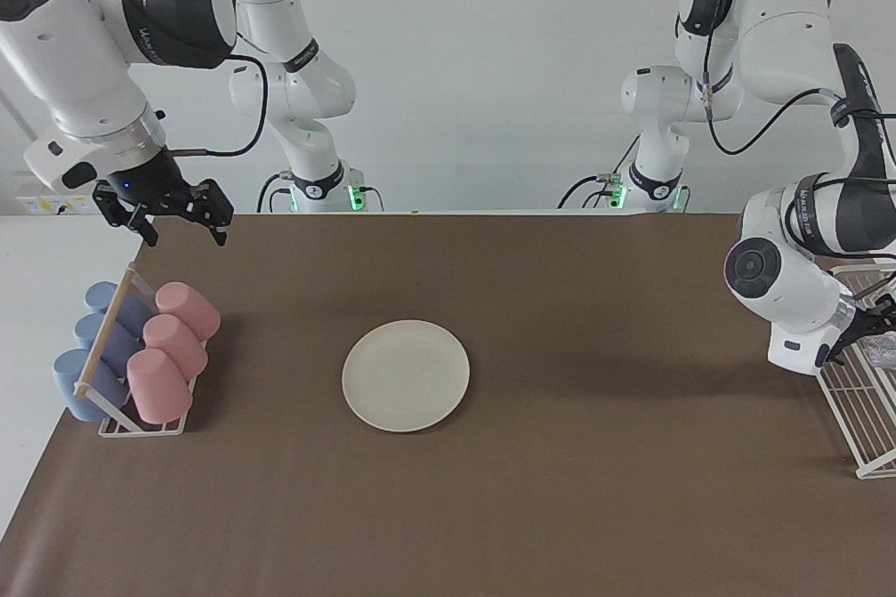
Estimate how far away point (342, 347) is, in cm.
103.3
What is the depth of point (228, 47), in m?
0.575
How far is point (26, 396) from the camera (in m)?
0.959
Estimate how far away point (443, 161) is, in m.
1.895
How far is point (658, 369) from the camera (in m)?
1.018
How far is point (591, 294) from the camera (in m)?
1.117
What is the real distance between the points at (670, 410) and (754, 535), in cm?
23.1
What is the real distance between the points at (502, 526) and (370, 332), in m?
0.424
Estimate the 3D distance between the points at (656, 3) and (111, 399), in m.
1.567
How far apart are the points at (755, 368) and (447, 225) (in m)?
0.696
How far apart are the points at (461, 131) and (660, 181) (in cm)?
76.3
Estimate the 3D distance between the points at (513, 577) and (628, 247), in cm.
72.2
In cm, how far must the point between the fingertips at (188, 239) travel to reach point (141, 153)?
18.6
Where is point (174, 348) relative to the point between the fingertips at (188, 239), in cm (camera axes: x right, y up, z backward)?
-8.9, -15.5, -12.3
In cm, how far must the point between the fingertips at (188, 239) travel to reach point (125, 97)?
23.8
